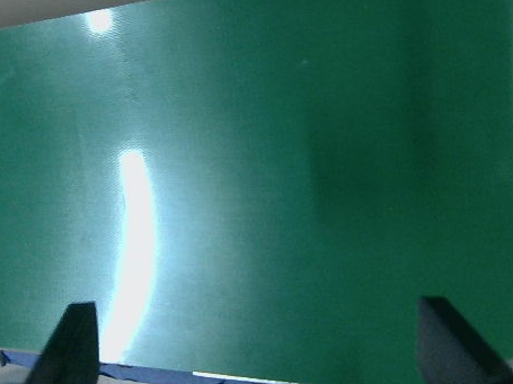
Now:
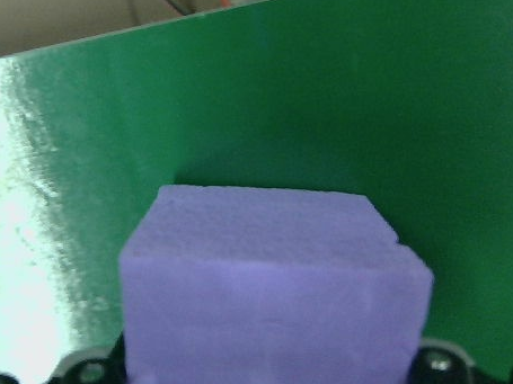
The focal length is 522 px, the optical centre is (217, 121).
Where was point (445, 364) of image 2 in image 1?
on the gripper
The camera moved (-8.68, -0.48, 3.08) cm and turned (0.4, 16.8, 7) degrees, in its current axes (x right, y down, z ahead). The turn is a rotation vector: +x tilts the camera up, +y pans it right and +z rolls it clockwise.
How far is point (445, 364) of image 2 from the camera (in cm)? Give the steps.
Match in image 1: it moves with the camera, so can't triangulate
Estimated depth ≈ 10.8 cm
